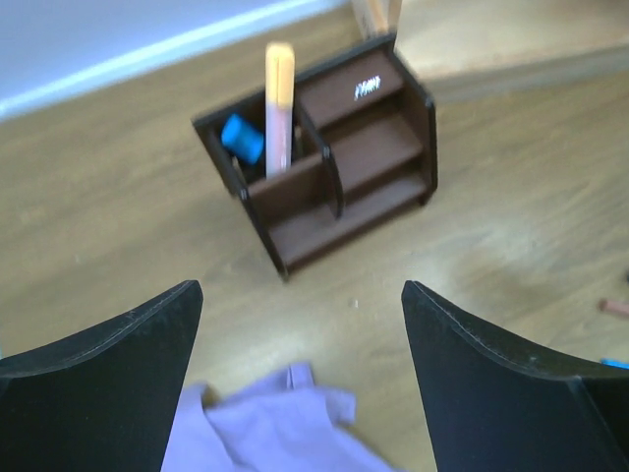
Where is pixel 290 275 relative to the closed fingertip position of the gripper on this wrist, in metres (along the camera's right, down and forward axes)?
(-0.023, 0.019, 0.270)

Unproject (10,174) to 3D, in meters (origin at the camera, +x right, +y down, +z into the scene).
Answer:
(-0.380, -0.082, 0.472)

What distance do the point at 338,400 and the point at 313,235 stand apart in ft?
0.519

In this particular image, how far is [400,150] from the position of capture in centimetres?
36.8

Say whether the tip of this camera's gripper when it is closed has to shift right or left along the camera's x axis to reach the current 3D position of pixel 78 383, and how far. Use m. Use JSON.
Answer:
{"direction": "left", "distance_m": 0.040}

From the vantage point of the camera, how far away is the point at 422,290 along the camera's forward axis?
0.427 ft

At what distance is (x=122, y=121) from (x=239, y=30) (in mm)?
210

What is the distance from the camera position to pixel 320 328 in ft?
1.309

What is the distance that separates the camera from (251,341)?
39.6 cm

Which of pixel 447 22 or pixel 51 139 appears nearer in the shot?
pixel 51 139

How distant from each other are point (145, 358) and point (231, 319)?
309mm

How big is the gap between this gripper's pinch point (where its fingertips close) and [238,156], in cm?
21.3

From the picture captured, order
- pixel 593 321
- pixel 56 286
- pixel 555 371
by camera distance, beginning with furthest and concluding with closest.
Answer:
pixel 56 286, pixel 593 321, pixel 555 371

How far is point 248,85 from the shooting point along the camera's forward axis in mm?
508

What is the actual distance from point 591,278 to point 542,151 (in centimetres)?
15.9

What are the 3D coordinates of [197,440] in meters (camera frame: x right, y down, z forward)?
(-0.106, 0.176, 0.336)

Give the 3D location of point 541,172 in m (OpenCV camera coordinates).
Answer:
(0.266, -0.081, 0.453)

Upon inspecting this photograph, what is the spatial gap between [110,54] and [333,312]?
18.43 inches

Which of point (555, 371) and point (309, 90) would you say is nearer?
point (555, 371)

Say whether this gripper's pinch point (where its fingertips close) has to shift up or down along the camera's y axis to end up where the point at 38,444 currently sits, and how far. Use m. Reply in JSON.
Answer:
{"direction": "down", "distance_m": 0.016}

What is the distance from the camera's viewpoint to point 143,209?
1.478 ft

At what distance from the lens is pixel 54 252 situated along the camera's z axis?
0.435 metres

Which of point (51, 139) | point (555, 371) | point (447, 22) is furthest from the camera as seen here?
point (447, 22)

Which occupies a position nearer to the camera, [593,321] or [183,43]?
[593,321]

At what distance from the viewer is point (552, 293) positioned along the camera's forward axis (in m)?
0.404

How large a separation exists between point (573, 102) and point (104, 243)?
599 millimetres

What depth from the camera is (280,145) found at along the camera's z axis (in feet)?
1.079
